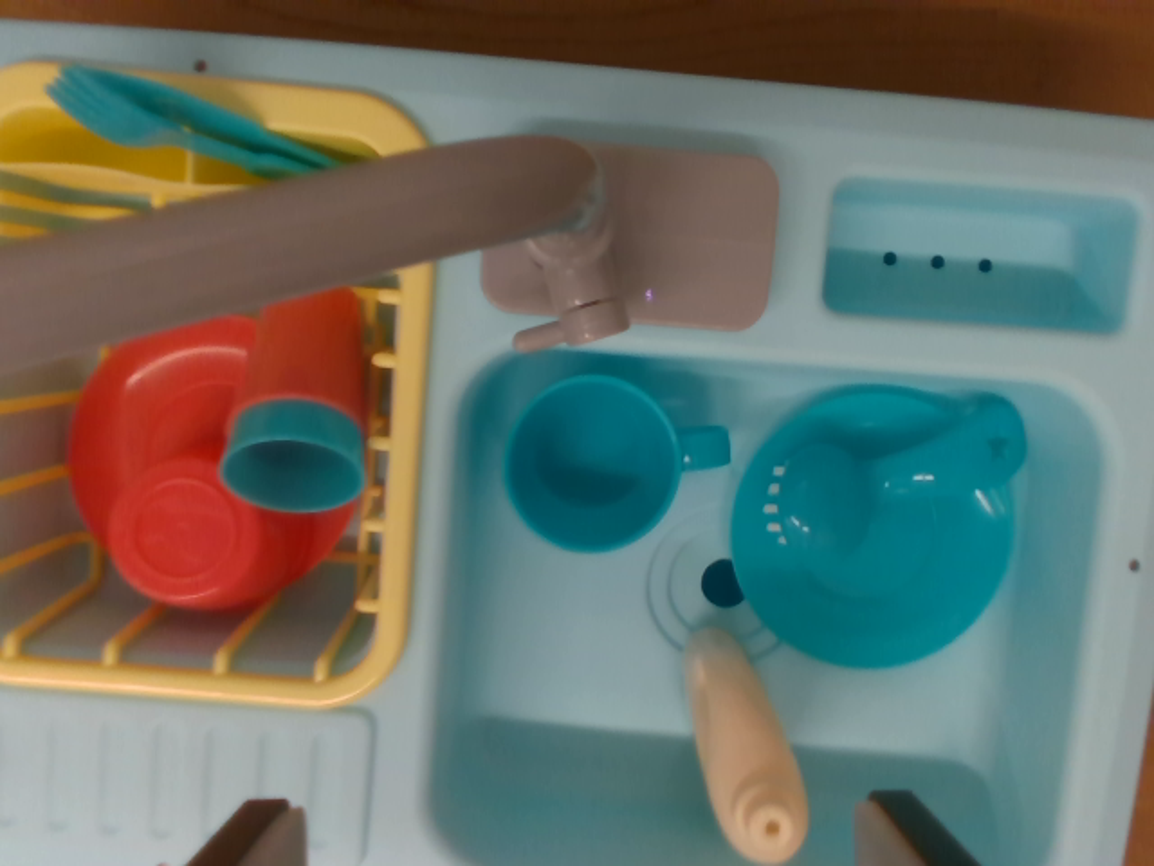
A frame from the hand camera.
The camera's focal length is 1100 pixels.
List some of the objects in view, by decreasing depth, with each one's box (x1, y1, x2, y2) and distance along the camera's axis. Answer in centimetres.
1. light blue toy sink: [0, 22, 1154, 866]; 40.8 cm
2. teal mug: [505, 375, 730, 552]; 39.9 cm
3. red bowl: [69, 318, 355, 610]; 37.9 cm
4. red plate: [69, 318, 355, 608]; 37.7 cm
5. yellow dish rack: [0, 63, 433, 707]; 34.8 cm
6. red cup: [220, 289, 366, 512]; 34.2 cm
7. red cup: [108, 453, 288, 610]; 34.1 cm
8. beige bottle: [685, 630, 808, 864]; 31.8 cm
9. teal fork: [61, 65, 337, 170]; 31.6 cm
10. teal fork: [47, 76, 314, 179]; 30.2 cm
11. grey faucet: [0, 135, 627, 372]; 16.2 cm

